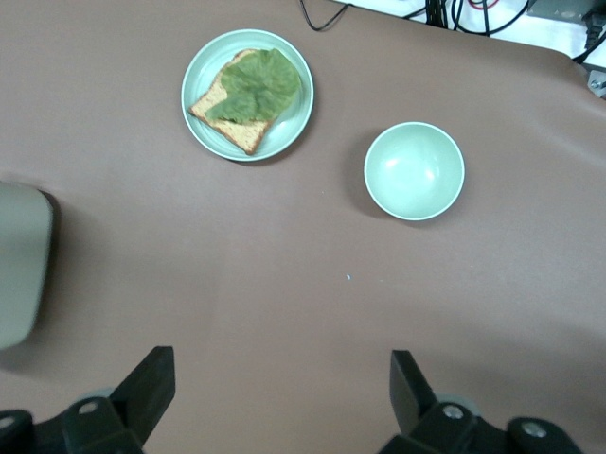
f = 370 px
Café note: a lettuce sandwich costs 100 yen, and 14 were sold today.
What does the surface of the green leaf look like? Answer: Wrinkled and veined
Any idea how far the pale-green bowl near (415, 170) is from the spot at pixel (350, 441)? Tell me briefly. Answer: Approximately 41.6 cm.
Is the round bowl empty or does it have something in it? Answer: It's empty
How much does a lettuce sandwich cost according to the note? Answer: 100 yen
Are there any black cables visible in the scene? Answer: Yes, near the top edge
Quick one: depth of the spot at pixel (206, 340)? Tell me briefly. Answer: Close to 56.4 cm.
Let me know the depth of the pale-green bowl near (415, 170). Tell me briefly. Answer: Somewhere near 54.2 cm.
